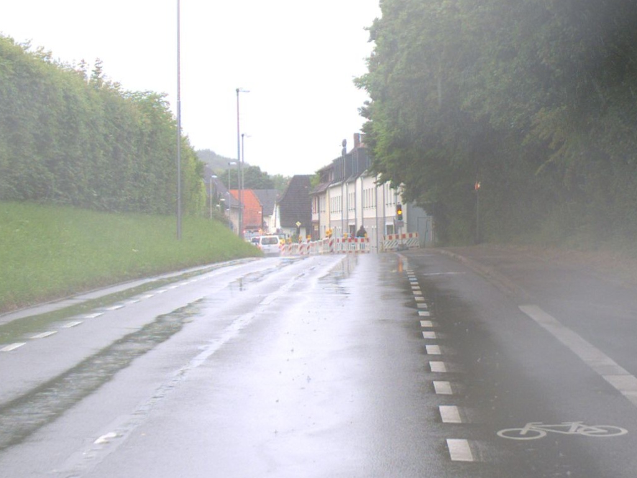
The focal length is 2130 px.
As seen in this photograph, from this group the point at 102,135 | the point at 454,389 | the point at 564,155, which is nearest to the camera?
the point at 454,389

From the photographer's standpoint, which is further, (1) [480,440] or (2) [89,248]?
(2) [89,248]

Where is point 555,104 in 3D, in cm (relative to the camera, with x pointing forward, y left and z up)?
(4219, -471, 266)

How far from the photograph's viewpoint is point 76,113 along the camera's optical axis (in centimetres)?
5317

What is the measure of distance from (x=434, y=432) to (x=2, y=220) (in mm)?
23577

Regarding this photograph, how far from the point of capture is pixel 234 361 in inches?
729

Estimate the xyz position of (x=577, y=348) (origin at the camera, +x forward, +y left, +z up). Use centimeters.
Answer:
(1980, -240, -101)

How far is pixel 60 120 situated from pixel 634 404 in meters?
37.9

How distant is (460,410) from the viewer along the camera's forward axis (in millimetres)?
14335

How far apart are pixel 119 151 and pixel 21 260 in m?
29.8

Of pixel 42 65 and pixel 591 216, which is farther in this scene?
pixel 591 216

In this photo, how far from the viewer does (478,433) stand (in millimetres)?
13061

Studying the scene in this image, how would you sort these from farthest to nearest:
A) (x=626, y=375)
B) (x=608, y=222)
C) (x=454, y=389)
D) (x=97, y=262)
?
(x=608, y=222) → (x=97, y=262) → (x=626, y=375) → (x=454, y=389)

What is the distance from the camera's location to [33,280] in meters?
29.4

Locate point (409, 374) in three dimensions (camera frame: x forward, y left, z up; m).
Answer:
(17.24, -0.74, -1.09)

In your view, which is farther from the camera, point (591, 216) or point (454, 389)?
point (591, 216)

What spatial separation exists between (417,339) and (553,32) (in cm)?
1413

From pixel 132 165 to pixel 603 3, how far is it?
125 ft

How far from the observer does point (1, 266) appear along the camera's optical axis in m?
28.1

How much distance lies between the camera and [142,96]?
67400 mm

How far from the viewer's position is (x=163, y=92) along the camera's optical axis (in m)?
76.5

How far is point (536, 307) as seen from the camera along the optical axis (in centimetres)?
2651

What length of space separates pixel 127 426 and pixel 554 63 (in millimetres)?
26881
